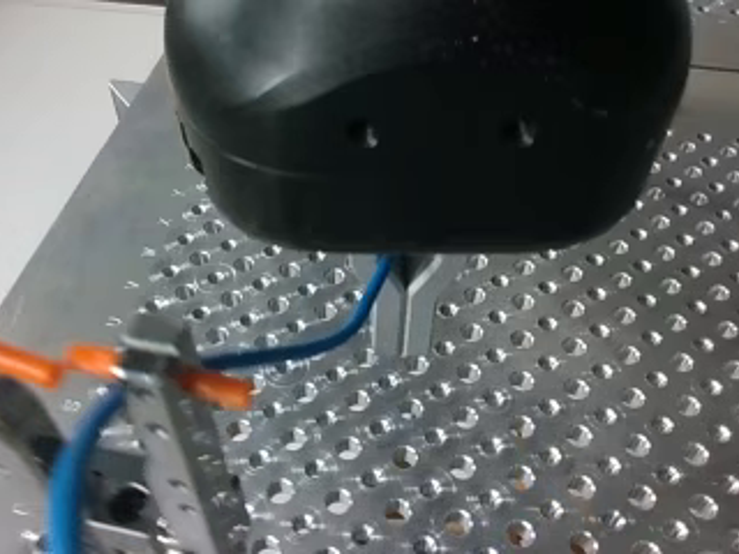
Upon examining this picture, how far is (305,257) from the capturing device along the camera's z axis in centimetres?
30.7

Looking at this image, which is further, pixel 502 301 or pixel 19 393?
pixel 502 301

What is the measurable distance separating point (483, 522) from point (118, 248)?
192 mm

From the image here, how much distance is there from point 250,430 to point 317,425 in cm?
2.4

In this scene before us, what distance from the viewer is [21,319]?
0.281 metres

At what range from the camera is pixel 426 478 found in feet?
0.790

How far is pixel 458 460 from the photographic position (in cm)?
24.6

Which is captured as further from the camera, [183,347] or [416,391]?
[416,391]

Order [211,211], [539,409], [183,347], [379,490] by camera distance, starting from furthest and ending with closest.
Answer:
[211,211] > [539,409] > [379,490] > [183,347]

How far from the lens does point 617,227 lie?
326mm

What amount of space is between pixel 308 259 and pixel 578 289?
0.380 feet

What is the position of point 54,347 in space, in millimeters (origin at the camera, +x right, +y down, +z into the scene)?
(-124, 28, 272)

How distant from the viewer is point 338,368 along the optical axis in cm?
26.9

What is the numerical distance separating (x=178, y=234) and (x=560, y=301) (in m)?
0.169

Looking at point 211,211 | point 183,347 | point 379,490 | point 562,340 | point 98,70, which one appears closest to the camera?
point 183,347

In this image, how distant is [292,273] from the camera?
304 millimetres

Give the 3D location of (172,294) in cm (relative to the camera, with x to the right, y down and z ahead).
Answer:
(-8.3, 0.7, 29.2)

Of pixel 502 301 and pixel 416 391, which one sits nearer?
pixel 416 391

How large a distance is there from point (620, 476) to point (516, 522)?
0.041 metres

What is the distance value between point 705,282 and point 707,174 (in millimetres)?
75

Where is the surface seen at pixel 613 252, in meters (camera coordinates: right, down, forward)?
(0.107, -0.011, 0.315)

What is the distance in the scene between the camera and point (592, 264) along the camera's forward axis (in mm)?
309

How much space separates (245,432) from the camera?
0.252 metres
